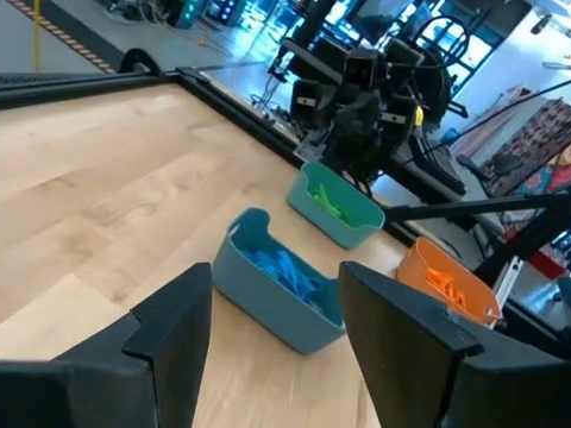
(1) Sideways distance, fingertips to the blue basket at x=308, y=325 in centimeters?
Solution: right 5.4 centimetres
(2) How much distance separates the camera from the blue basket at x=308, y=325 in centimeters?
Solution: 35.6 centimetres
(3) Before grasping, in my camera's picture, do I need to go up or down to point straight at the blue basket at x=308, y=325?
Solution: down
